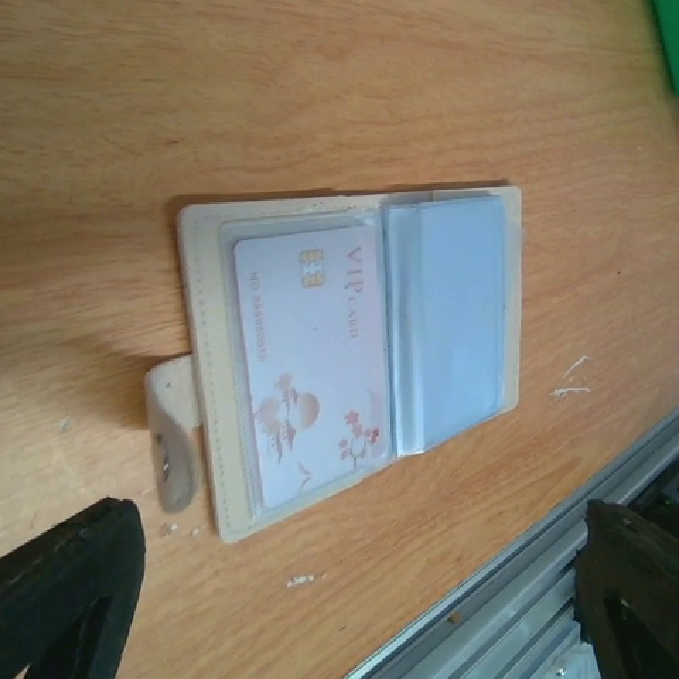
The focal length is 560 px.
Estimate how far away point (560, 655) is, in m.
0.35
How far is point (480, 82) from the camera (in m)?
0.22
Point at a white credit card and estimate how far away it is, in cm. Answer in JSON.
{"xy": [311, 293], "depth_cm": 17.5}
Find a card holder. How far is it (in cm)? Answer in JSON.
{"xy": [299, 423], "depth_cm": 18.0}
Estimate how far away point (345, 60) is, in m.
0.18
